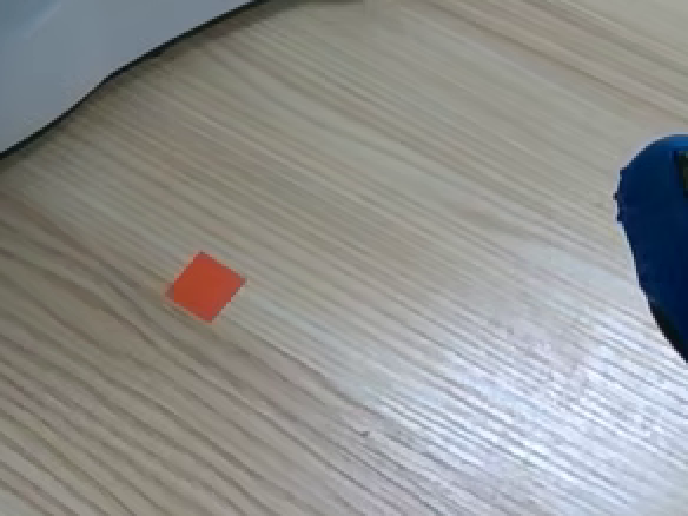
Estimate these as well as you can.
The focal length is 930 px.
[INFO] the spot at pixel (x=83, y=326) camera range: 0.303 meters
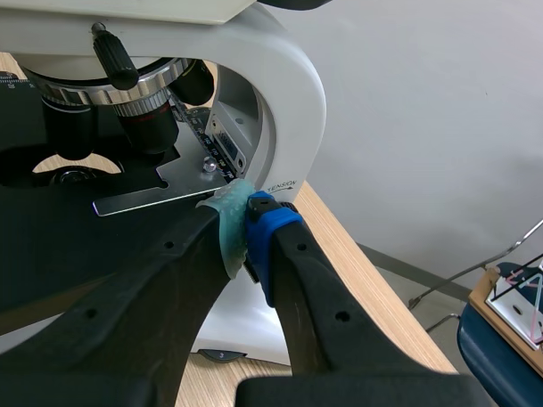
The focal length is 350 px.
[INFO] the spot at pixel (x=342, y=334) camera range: 0.062 meters
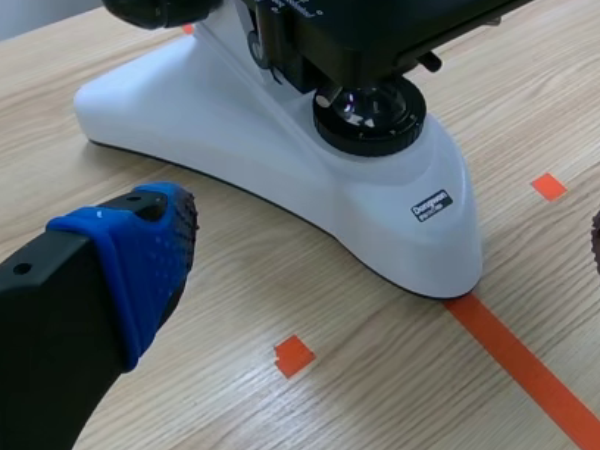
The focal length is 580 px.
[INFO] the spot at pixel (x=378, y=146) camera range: 0.314 meters
